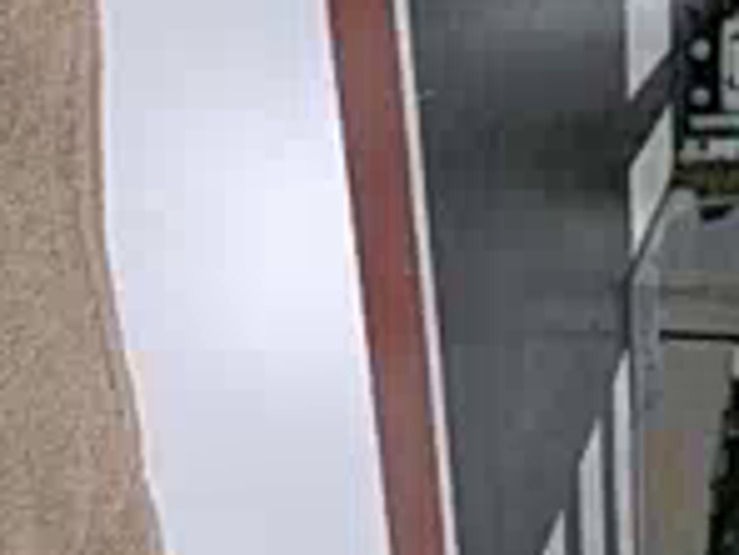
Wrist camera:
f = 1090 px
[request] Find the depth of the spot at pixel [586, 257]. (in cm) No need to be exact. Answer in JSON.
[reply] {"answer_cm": 545}
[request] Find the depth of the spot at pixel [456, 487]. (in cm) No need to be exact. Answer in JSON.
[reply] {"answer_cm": 361}
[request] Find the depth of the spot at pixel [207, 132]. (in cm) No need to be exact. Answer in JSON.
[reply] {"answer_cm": 34}
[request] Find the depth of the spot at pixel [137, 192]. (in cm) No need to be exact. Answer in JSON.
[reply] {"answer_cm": 31}
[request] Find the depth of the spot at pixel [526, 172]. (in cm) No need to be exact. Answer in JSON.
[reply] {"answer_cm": 431}
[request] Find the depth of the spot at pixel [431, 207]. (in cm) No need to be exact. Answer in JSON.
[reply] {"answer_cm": 327}
